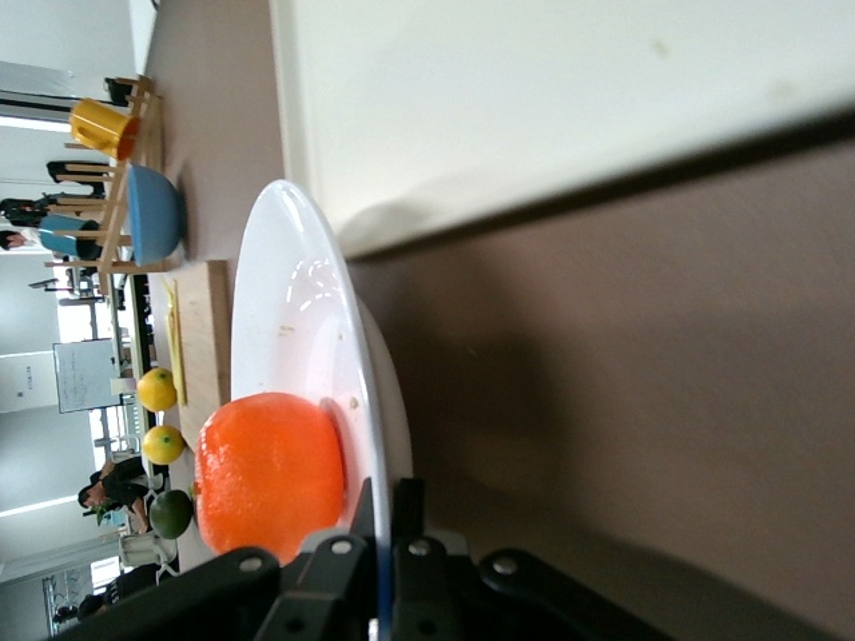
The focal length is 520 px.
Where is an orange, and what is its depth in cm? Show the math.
Pixel: (269, 453)
Edges: (195, 478), (342, 478)
Span in the image = 342 - 195 = 147 px
Actual span ≈ 5.7 cm
Depth = focal length * actual span / span in the image = 520 * 5.7 / 147 = 20.2 cm
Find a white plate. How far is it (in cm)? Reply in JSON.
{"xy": [307, 341], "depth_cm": 26.1}
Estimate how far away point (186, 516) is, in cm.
84.7
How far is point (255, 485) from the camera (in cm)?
19.3
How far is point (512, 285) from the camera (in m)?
0.165
